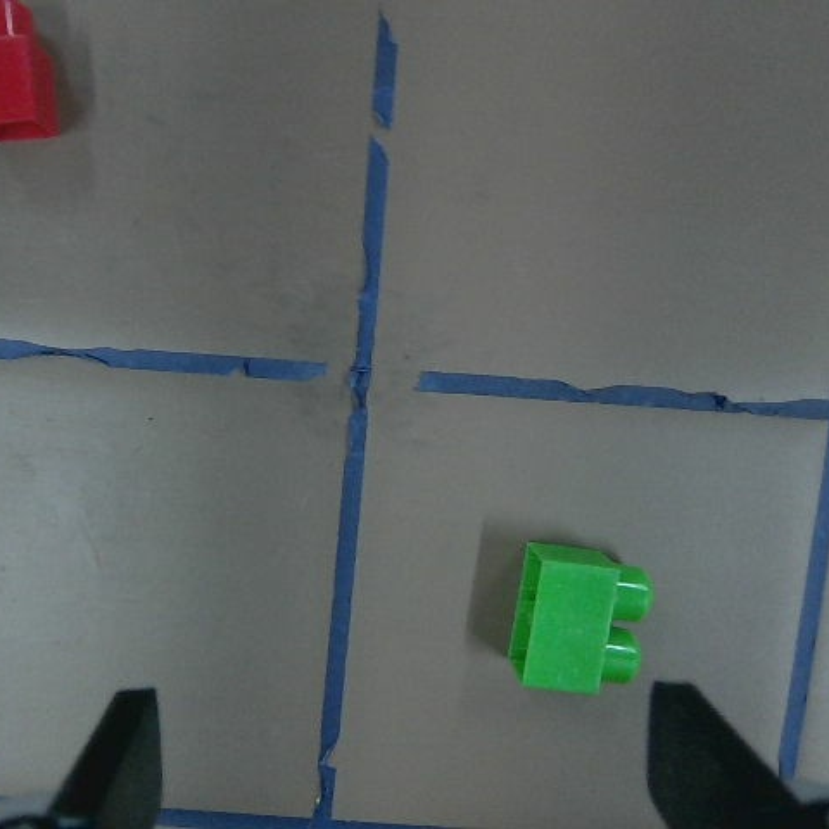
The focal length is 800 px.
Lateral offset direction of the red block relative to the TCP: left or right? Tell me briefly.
Pretty sure it's left.
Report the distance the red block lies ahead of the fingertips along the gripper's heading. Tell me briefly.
Around 20.9 centimeters forward.
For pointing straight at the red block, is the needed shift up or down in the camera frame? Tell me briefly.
Looks like up.
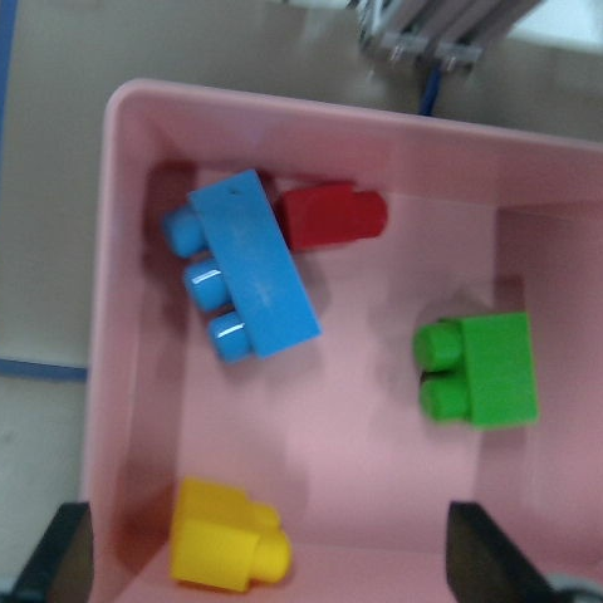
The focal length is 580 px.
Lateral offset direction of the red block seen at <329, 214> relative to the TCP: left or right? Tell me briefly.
Pretty sure it's right.
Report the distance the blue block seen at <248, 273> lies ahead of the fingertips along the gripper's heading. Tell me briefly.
Around 16.7 centimeters forward.
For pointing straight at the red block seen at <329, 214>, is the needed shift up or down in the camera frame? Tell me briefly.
Looks like up.
